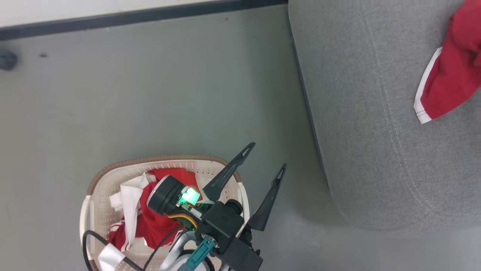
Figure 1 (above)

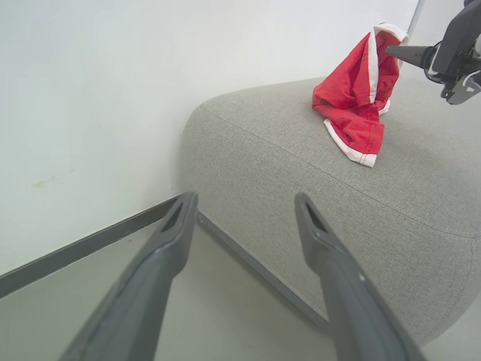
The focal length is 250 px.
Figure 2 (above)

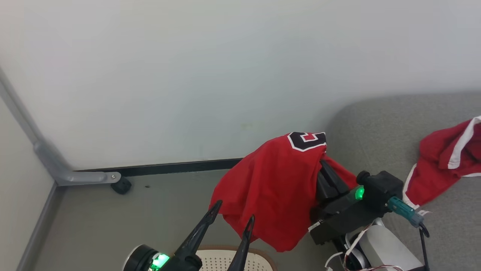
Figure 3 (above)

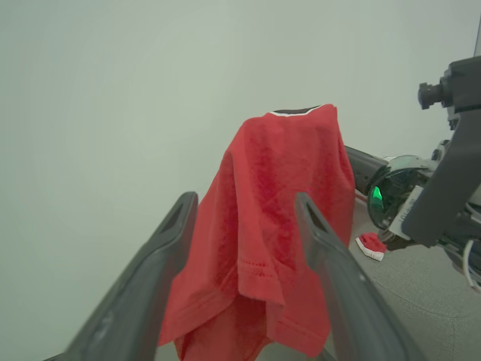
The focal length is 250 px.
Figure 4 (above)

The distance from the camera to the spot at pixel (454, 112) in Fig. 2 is 60.1 centimetres.
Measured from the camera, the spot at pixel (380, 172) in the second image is 33.7 centimetres away.
